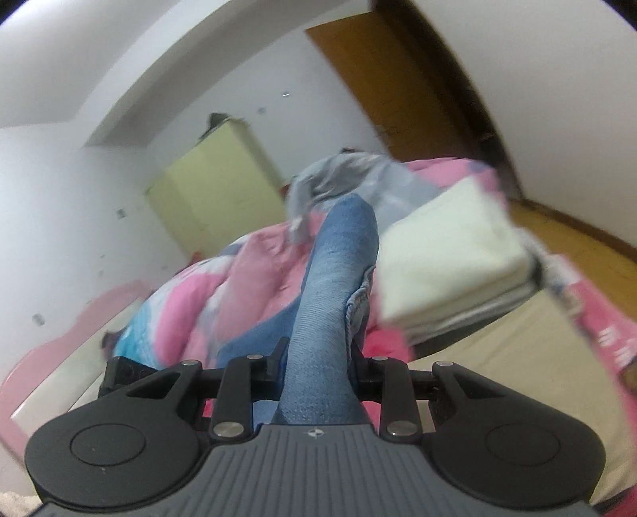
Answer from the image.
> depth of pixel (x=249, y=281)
86 centimetres
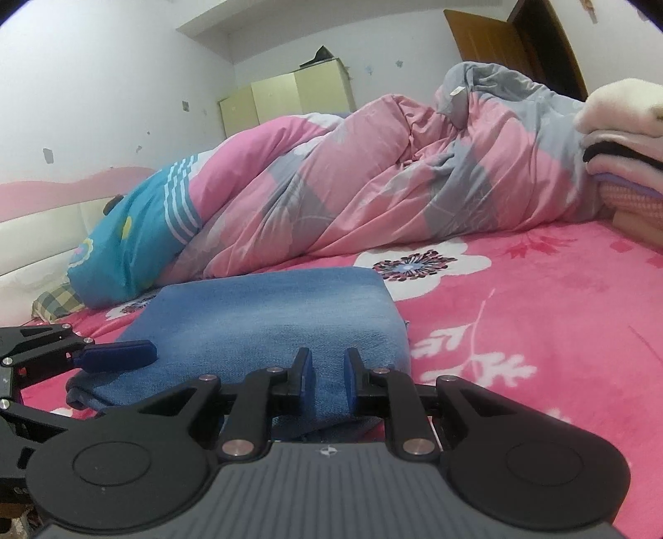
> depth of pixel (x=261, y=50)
220 centimetres
